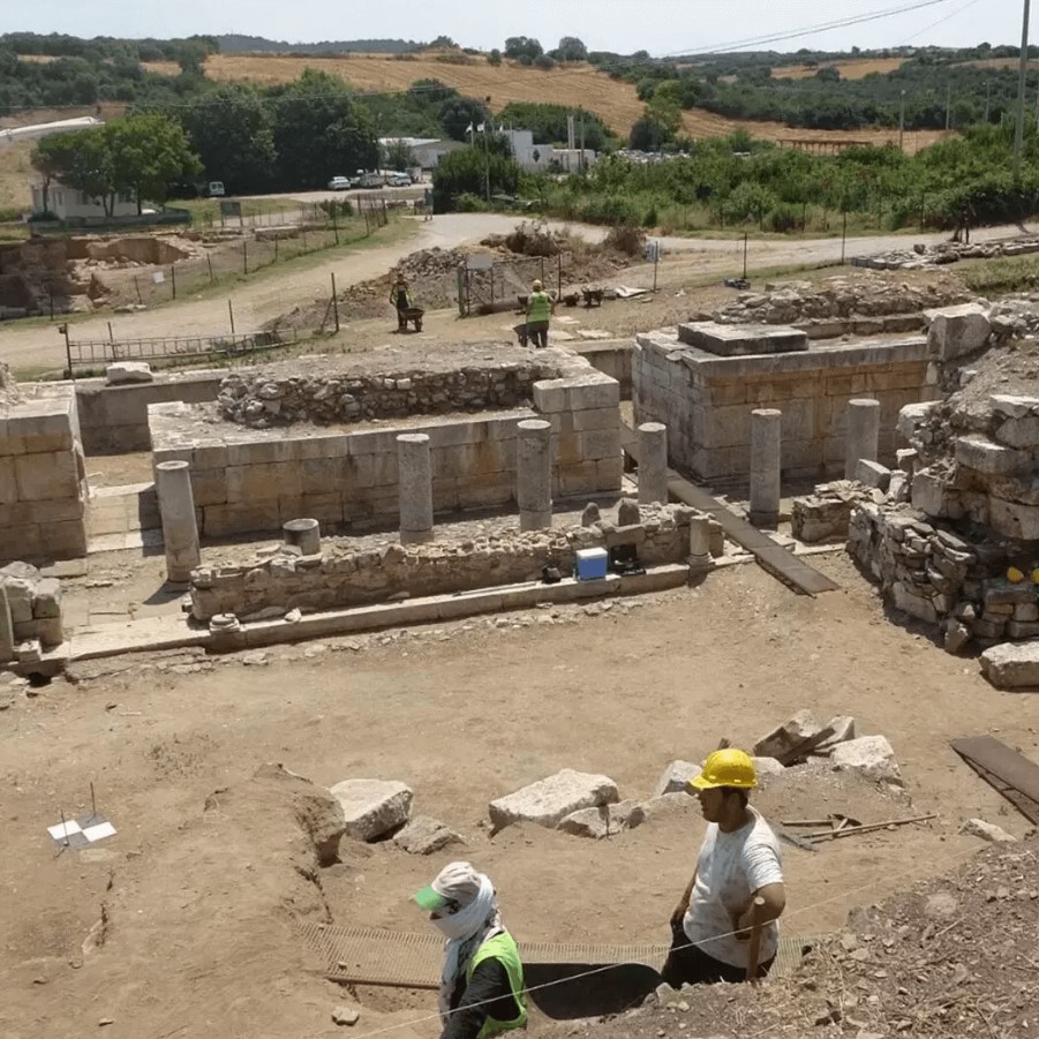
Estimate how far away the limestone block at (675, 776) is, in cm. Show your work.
Opposite edges: (651, 797), (699, 765)
Real size ≈ 42.0 cm
Size in pixels = √((699 - 651)² + (797 - 765)²) = 58 px
Focal length ≈ 1260 px
Distance from the camera = focal length · real size / size in pixels = 1260 · 42.0 / 58 = 912.4 cm
